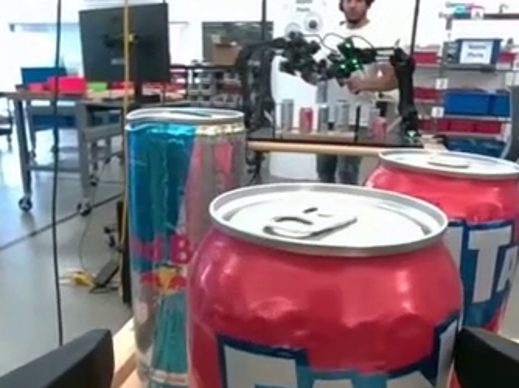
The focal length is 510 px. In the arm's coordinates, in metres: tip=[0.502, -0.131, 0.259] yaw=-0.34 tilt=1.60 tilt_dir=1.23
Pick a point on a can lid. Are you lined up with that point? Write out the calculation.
Can lid: at (317, 219)
Going straight down, the gripper lands at: (291, 346)
Offset right in the image ≈ 0.007 m
Offset up in the image ≈ 0.011 m
Image right, in the arm's axes = (cos(yaw), sin(yaw)) = (cos(-0.34), sin(-0.34)) = (0.943, -0.333)
Image up, in the arm's axes = (-sin(yaw), cos(yaw)) = (0.333, 0.943)
Move = offset right × image right + offset up × image up = 0.007 × (0.943, -0.333) + 0.011 × (0.333, 0.943) = (0.010, 0.008) m
New position = tip + move = (0.502, -0.131) + (0.010, 0.008) = (0.512, -0.123) m
Distance to move = √(0.010² + 0.008²) = 0.013 m
Lined up (within 0.02 m)? 0.013 < 0.02, so yes
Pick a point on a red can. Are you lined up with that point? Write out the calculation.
Red can: at (325, 286)
Going straight down, the gripper lands at: (291, 346)
Offset right in the image ≈ 0.006 m
Offset up in the image ≈ -0.007 m (measured parallel to the ground, though from here the point appears above the landing spot)
Image right, in the arm's axes = (cos(yaw), sin(yaw)) = (cos(-0.34), sin(-0.34)) = (0.943, -0.333)
Image up, in the arm's axes = (-sin(yaw), cos(yaw)) = (0.333, 0.943)
Move = offset right × image right + offset up × image up = 0.006 × (0.943, -0.333) + (-0.007) × (0.333, 0.943) = (0.003, -0.009) m
New position = tip + move = (0.502, -0.131) + (0.003, -0.009) = (0.505, -0.140) m
Distance to move = √(0.003² + (-0.009)²) = 0.009 m
Lined up (within 0.02 m)? 0.009 < 0.02, so yes
